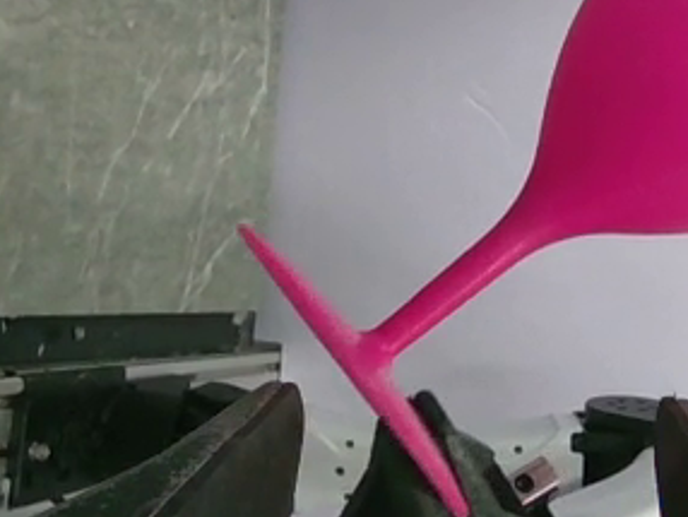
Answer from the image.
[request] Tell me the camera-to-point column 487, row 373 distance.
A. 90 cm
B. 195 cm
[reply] A
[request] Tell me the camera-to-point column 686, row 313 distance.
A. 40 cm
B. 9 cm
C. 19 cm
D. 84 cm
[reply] D
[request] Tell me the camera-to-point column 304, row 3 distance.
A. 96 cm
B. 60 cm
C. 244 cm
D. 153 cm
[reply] A
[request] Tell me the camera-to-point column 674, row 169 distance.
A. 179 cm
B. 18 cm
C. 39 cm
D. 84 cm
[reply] B
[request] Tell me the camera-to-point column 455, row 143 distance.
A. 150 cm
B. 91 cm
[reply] B
